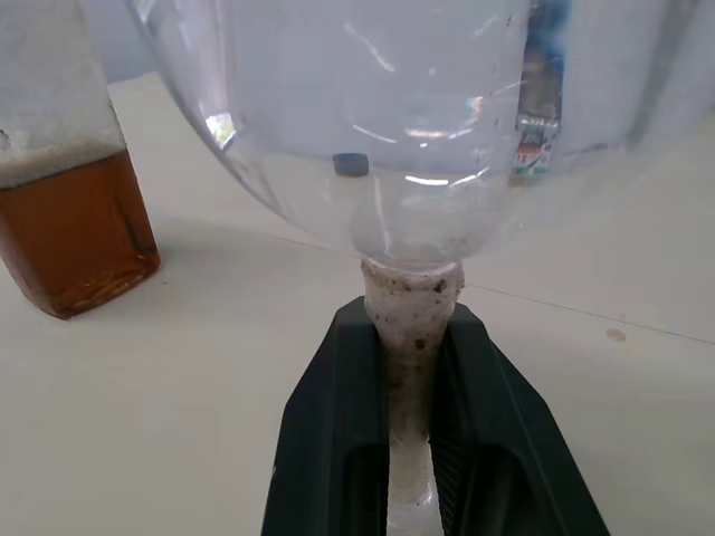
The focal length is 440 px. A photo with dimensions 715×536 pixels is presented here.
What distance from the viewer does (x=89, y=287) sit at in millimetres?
204

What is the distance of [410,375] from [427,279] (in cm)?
1.9

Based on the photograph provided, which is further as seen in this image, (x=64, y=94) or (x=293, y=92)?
(x=64, y=94)

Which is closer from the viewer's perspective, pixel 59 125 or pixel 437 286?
pixel 437 286

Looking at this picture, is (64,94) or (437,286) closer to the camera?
(437,286)

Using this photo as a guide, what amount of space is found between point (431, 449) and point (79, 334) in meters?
0.19

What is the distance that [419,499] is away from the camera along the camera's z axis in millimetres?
99

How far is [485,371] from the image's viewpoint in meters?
0.07

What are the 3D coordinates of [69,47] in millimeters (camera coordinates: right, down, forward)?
(-105, -82, 162)

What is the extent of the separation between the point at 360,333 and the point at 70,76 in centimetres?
16.8

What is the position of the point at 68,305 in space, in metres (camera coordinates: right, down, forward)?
(-0.130, 0.017, 0.199)

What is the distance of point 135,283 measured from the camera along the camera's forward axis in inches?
8.72

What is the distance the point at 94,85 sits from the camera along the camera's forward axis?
0.17 m

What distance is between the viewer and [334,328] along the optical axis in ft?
0.24

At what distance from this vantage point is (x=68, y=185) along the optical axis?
0.600ft

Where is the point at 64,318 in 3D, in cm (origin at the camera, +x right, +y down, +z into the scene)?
(-13.5, 2.4, 20.4)

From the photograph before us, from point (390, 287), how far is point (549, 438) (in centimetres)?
3.1

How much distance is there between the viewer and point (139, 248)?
21.5 centimetres

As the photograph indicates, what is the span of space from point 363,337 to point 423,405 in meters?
0.02

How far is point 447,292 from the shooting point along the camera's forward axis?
2.69 inches

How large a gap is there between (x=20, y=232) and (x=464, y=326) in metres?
0.19
